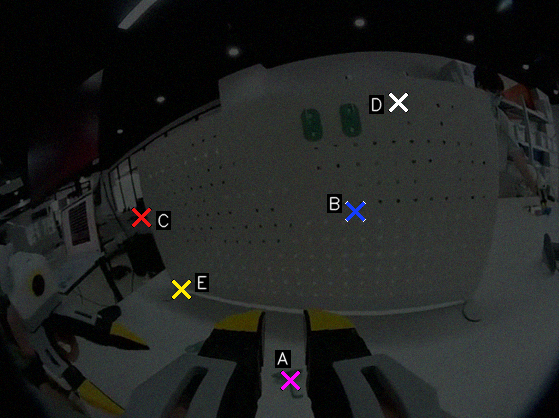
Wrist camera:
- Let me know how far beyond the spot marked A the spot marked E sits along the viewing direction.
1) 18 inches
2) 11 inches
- 2
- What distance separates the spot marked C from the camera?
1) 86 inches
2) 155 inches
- 1
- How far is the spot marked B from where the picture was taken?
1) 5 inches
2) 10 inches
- 2
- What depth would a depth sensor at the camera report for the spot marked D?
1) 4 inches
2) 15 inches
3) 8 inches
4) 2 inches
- 3
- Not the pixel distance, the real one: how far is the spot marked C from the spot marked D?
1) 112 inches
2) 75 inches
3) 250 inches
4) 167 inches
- 1
